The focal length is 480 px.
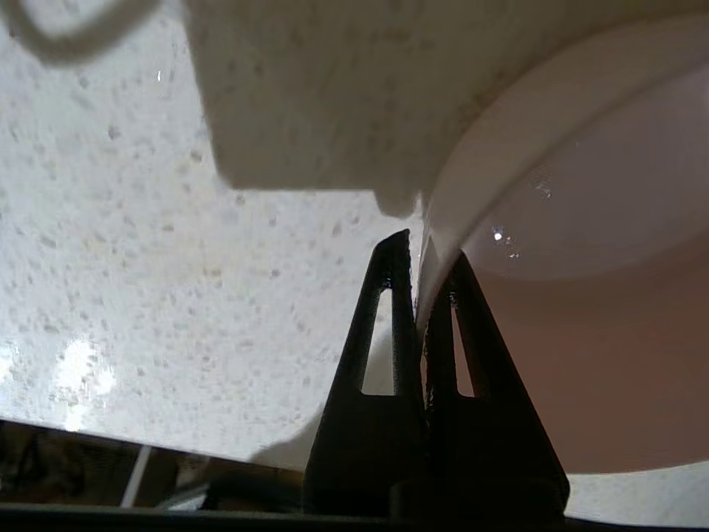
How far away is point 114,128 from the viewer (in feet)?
0.398

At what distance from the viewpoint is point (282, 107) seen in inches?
4.65

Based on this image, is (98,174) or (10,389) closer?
(98,174)

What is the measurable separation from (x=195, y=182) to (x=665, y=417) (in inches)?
6.26

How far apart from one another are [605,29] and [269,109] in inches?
3.13

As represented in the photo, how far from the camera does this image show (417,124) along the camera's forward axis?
121mm

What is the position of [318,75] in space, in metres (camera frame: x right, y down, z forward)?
(-0.008, -0.045, 0.113)

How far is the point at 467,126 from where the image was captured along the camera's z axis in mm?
122

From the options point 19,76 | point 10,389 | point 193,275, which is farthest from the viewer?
point 10,389

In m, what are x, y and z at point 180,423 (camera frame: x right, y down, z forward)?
(-0.078, 0.071, 0.216)

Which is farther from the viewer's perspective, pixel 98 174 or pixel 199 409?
pixel 199 409

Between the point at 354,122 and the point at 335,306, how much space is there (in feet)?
0.223

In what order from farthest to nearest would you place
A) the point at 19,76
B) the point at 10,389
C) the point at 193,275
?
the point at 10,389 > the point at 193,275 > the point at 19,76

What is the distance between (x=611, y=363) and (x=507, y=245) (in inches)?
2.21

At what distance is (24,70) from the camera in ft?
0.366

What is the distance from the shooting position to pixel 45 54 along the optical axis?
109 mm

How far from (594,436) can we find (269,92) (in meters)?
0.141

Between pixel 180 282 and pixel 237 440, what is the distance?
0.343 ft

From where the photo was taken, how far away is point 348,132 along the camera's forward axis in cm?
12.3

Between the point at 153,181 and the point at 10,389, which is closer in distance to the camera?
the point at 153,181

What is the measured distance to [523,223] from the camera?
14.1 centimetres

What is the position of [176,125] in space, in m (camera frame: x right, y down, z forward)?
(-0.044, -0.035, 0.121)

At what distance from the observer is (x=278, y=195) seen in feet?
0.444
